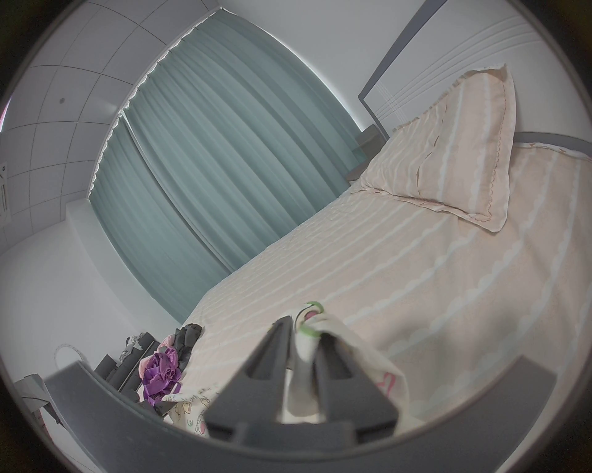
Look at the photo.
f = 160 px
Okay, the surface at [404, 352] versus the surface at [164, 204]: which one's closer to the camera?
Answer:
surface at [404, 352]
What's the distance to the surface at [218, 290] from the camera position in inches? A rough figure will do.
Answer:
43
Which would the camera see as farther away: the surface at [240, 358] or the surface at [261, 97]?
Answer:
surface at [261, 97]
What distance is there between the surface at [404, 352] and the surface at [293, 186] in inches? A rough figure will do.
Answer:
50
Can you measure the surface at [261, 97] to the surface at [240, 358] in inches? A rough figure will do.
Answer:
63
Camera-to-surface at [236, 134] range in inches? A rough figure will do.
Answer:
45
